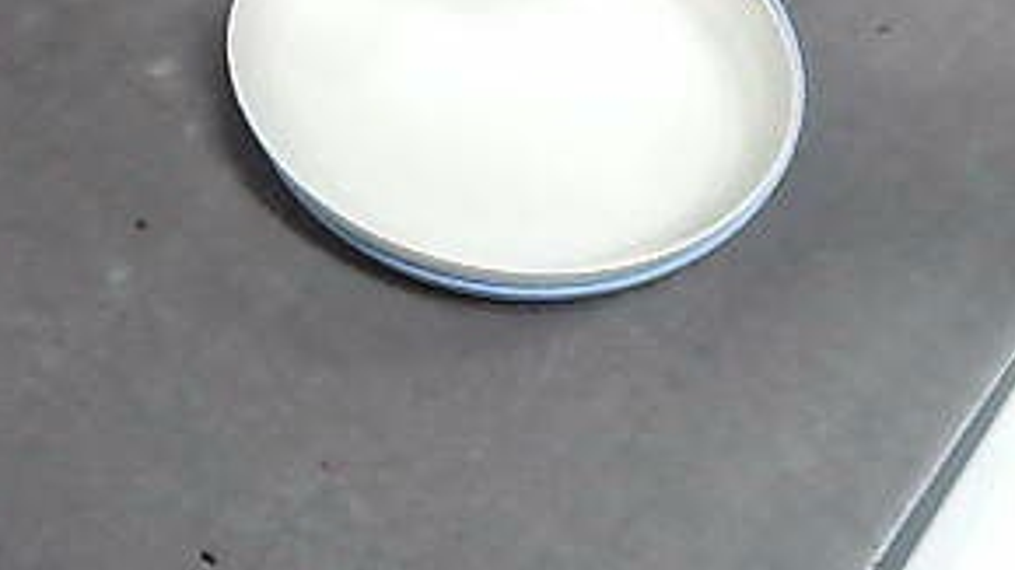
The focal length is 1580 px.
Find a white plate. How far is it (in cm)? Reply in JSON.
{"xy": [512, 113], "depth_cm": 57.2}
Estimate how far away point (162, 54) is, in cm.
59.0
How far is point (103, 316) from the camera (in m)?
0.515
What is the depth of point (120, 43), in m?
0.591
